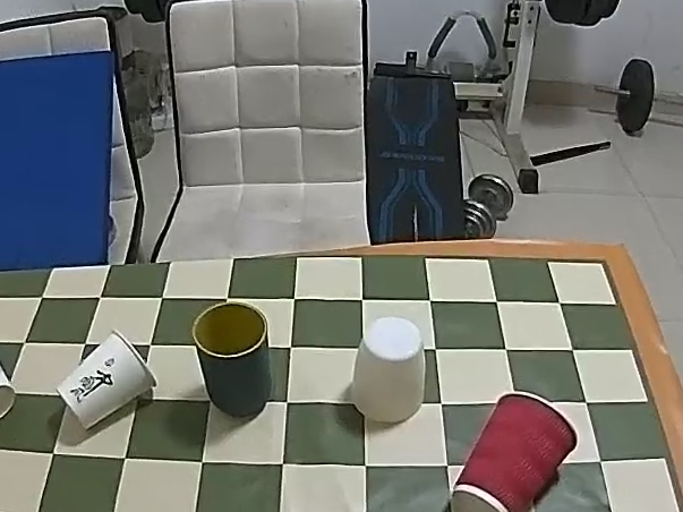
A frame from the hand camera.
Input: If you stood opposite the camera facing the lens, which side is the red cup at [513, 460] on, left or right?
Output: Left
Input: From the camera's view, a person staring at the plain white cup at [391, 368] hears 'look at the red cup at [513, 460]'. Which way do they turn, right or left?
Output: Right
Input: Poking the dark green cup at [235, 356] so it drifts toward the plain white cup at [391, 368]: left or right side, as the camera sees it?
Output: Left
